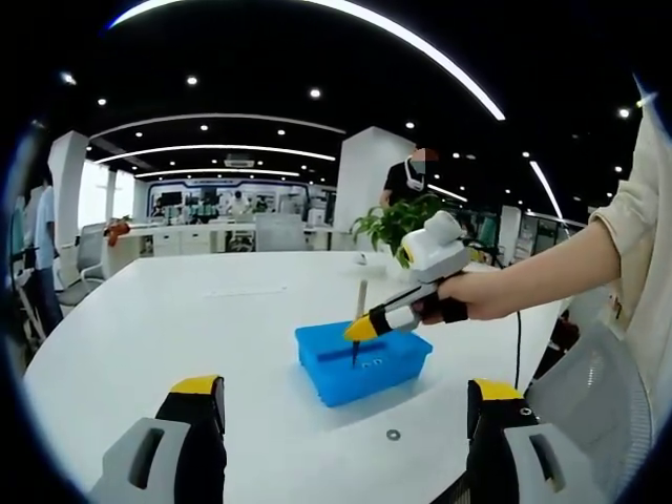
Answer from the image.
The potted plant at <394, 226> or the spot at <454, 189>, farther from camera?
the spot at <454, 189>
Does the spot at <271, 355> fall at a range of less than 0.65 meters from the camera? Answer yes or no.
yes
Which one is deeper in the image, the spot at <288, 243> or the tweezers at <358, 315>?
the spot at <288, 243>
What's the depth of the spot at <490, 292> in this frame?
approx. 0.21 meters
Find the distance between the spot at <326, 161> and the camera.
approx. 4.78 meters
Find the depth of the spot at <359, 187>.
approx. 3.01 meters
